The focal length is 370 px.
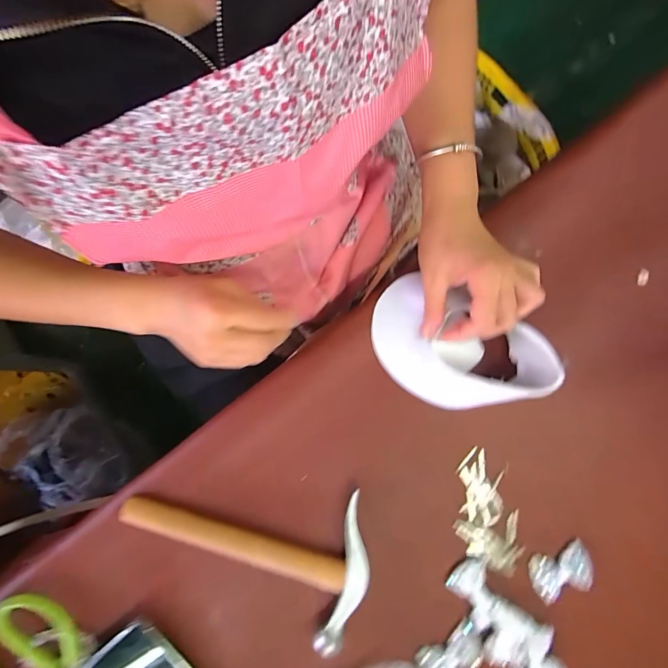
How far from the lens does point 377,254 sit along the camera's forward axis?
48.0 cm

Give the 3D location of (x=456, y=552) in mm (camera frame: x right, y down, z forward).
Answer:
(123, 219, 368)

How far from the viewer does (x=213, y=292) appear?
0.337m

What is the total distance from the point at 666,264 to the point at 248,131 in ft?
1.450

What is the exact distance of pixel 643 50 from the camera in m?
1.259

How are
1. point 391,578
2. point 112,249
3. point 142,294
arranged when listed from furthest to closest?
point 391,578 > point 142,294 > point 112,249

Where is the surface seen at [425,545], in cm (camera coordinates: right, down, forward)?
(9.2, 21.2, 36.7)

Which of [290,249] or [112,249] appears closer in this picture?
[112,249]

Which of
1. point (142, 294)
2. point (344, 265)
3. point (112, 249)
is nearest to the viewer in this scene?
point (112, 249)

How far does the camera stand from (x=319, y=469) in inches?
14.78

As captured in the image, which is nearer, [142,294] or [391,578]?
[142,294]

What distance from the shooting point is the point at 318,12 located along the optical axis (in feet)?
0.613

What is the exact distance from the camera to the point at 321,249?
1.413 feet

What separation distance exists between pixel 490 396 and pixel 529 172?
2.718ft

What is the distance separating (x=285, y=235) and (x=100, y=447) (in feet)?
2.919

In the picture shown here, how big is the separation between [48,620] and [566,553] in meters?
0.495

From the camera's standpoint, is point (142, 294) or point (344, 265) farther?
point (344, 265)

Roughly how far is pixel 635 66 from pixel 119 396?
1.937 metres

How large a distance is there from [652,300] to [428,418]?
28.5cm

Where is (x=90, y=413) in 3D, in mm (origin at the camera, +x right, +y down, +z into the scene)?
(-627, 204, 943)

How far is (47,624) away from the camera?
34.1cm

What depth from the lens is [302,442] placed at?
1.246ft

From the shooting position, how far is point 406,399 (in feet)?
1.269
